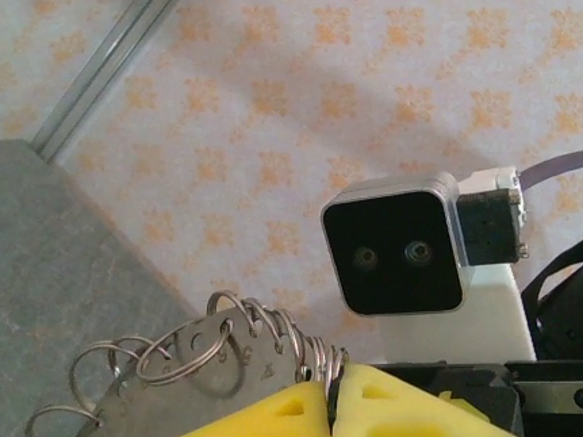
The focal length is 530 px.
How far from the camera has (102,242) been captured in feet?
2.367

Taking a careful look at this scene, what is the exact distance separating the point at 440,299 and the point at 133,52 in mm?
666

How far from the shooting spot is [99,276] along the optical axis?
0.672m

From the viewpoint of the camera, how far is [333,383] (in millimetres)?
87

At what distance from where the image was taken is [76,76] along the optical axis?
2.421 feet

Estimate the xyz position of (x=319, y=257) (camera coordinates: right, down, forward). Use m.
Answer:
(0.039, 0.052, 0.716)

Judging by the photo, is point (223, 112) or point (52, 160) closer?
point (223, 112)

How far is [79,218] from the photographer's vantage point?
2.379 feet

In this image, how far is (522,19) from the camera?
584 mm

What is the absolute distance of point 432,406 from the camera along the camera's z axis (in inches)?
3.01

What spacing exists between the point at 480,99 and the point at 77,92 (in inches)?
21.21

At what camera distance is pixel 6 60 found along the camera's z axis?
618 millimetres

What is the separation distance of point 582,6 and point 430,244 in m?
0.546

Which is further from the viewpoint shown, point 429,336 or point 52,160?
point 52,160

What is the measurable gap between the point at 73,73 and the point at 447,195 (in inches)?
27.27

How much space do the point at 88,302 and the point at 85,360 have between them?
0.269 feet

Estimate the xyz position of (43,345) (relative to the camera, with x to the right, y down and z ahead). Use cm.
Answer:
(-24.5, 12.6, 54.7)

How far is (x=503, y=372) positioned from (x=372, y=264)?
0.167 feet

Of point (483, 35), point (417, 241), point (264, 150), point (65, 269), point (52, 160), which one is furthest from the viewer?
point (52, 160)

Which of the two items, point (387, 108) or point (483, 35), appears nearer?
point (483, 35)

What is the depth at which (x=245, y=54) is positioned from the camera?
69.3 cm

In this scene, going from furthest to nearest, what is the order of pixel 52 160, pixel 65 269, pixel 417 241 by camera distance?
pixel 52 160, pixel 65 269, pixel 417 241

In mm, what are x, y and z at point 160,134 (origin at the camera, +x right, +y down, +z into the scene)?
(-183, -118, 754)
